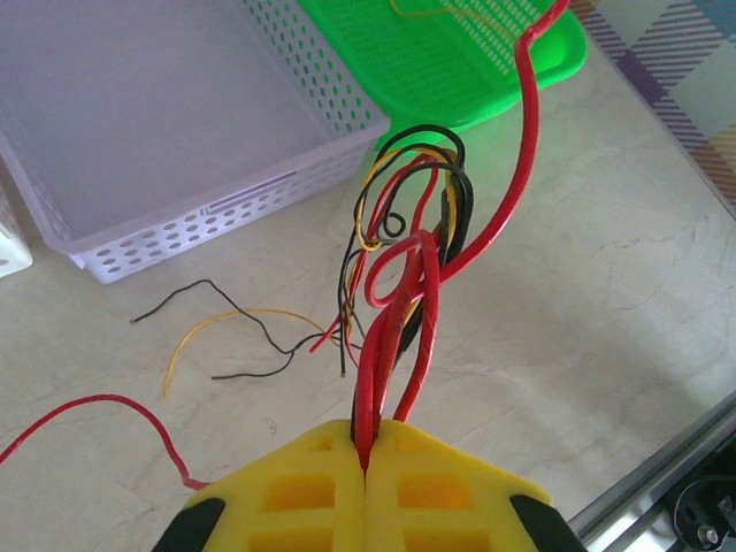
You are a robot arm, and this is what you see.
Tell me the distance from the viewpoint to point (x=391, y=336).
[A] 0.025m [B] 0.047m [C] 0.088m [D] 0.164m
C
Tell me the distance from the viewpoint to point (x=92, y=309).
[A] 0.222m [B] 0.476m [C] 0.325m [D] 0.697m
C
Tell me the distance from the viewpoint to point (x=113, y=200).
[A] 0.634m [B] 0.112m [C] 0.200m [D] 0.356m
D
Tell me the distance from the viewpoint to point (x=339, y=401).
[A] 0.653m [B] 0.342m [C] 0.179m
B
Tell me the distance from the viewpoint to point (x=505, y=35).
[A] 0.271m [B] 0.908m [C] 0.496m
C
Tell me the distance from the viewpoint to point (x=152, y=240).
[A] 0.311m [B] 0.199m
A
